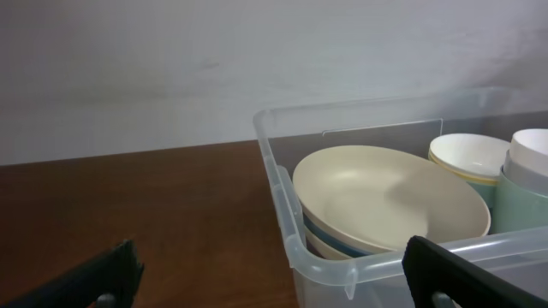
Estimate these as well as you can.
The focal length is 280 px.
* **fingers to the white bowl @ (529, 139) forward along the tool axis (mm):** 183
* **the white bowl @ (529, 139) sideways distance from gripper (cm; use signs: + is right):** +25.4
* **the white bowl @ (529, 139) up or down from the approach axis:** down
